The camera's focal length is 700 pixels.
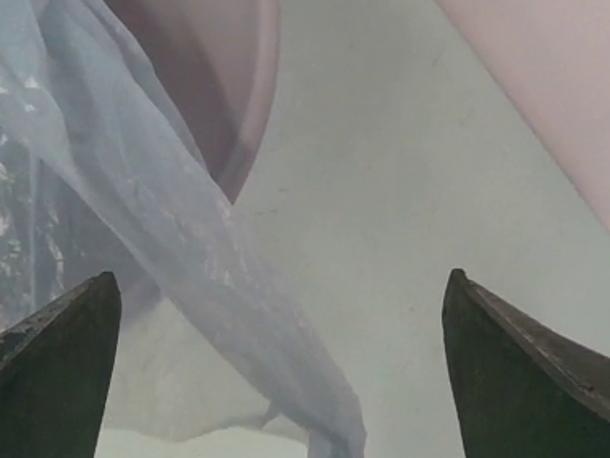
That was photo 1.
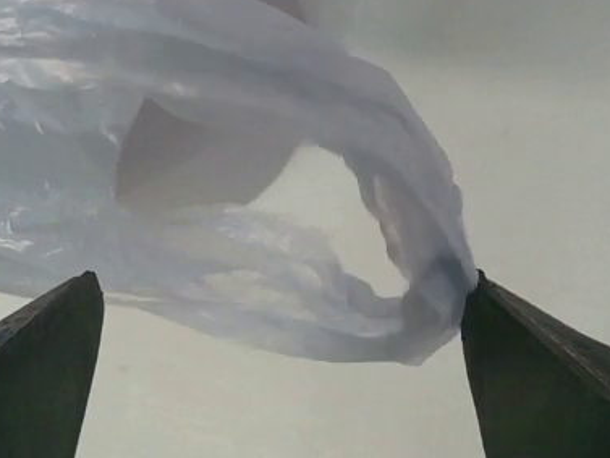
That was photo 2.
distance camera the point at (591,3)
Approximately 0.392m

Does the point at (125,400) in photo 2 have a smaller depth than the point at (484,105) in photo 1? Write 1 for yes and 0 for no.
1

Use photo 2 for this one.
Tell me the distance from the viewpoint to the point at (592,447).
Approximately 0.089m

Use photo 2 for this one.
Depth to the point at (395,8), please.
Approximately 0.424m

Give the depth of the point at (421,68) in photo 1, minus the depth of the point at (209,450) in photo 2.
0.166m

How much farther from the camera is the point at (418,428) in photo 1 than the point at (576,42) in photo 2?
0.144m

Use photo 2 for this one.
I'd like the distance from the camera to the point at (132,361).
Approximately 0.467m

